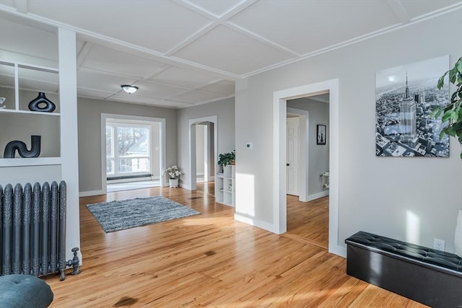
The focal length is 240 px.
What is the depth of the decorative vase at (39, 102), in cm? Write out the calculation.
Endpoints: (27, 106), (55, 106)
True size: about 28.6 cm
Size in the image = 55 - 27 = 28 px
Distance from the camera = focal length * true size / size in the image = 240 * 28.6 / 28 = 245.1 cm
